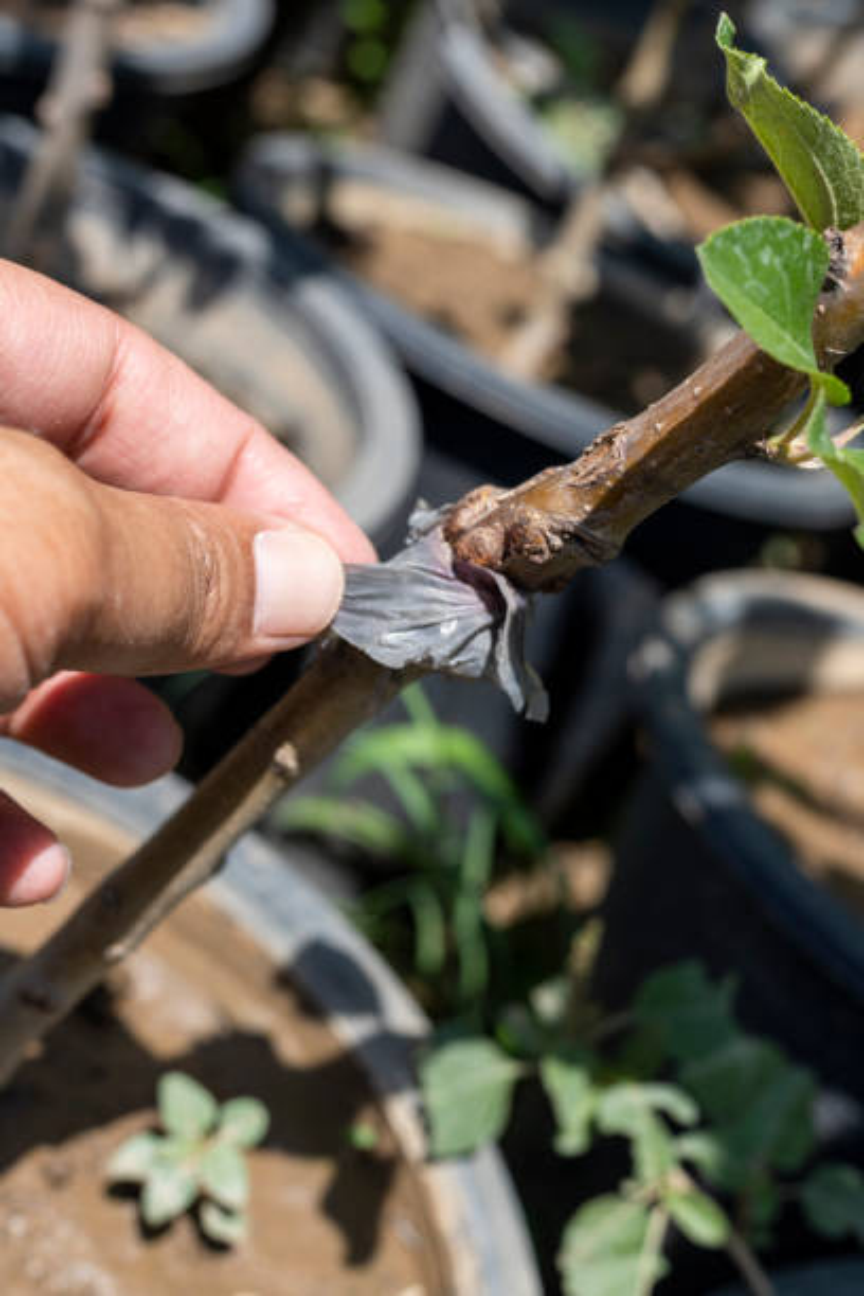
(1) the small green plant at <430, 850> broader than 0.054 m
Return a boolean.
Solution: true
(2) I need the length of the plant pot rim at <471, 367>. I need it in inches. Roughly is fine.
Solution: 10 in
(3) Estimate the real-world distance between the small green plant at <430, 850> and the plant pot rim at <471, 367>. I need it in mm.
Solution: 181 mm
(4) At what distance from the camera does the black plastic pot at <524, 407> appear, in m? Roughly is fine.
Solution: 0.74 m
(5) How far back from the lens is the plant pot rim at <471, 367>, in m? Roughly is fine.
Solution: 0.75 m
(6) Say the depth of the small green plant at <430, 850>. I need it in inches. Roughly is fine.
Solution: 28 in
